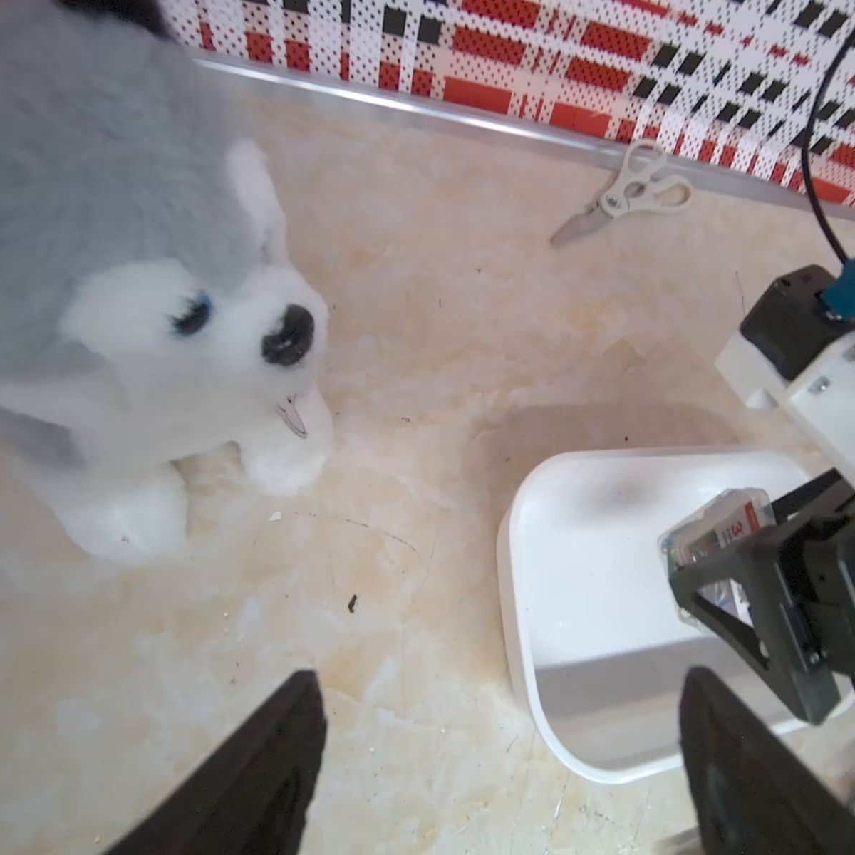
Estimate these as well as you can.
hand-frame displacement to the plush dog at [47, 215]	9.8 centimetres left / 7.9 centimetres up / 5.0 centimetres forward.
